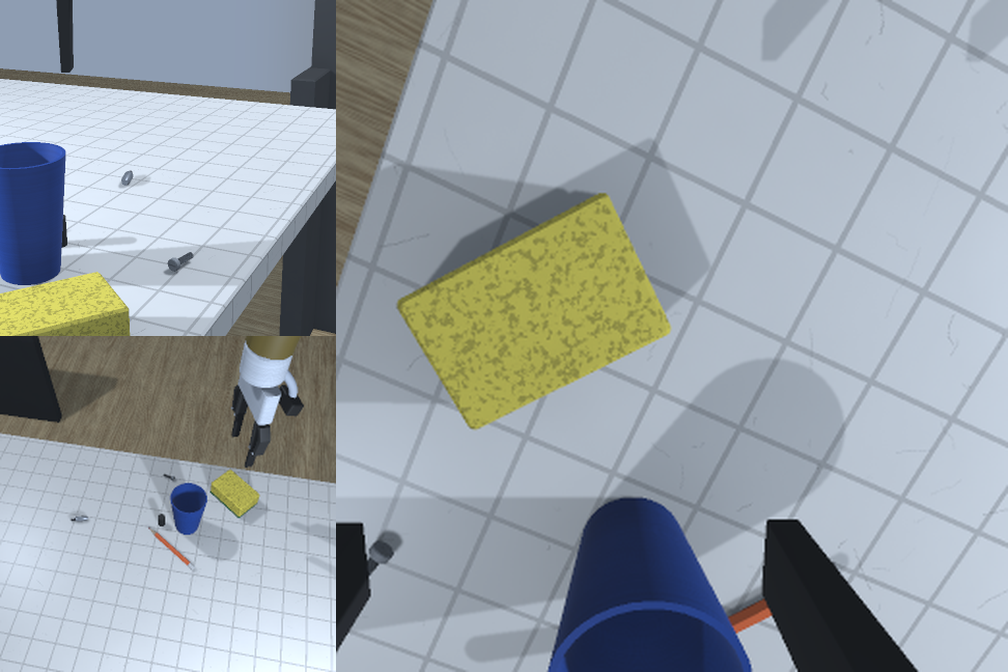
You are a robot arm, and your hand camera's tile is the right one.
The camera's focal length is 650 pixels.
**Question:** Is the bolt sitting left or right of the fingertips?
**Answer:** left

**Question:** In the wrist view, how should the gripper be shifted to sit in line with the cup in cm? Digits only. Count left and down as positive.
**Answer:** -2.9, 12.9

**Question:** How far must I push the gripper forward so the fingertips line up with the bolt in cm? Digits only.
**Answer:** 18.6

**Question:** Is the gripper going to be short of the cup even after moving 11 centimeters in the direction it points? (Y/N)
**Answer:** Y

